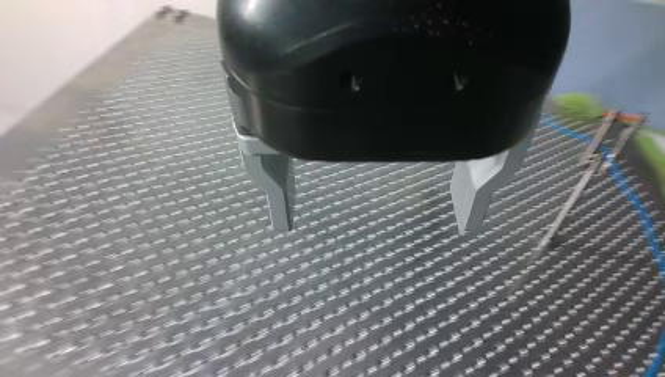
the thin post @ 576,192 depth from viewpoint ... 19.2 inches
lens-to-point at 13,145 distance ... 19.1 inches
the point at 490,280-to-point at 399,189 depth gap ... 3.3 inches
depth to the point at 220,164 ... 20.8 inches
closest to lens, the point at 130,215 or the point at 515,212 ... the point at 130,215
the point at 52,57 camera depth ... 52.7 inches
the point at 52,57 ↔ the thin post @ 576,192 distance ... 55.2 inches
